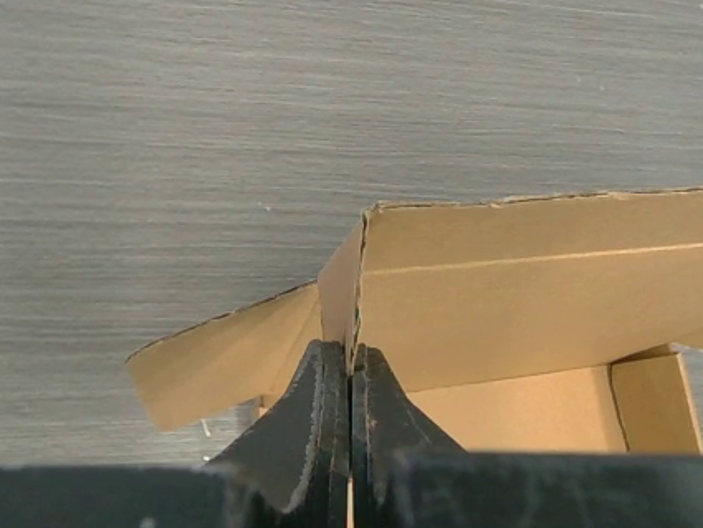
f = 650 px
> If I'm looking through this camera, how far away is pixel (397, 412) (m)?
0.098 m
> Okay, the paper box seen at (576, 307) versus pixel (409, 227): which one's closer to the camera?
pixel (409, 227)
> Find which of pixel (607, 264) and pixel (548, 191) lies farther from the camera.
pixel (548, 191)
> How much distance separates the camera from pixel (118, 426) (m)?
0.376 m
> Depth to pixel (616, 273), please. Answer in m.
0.224 m
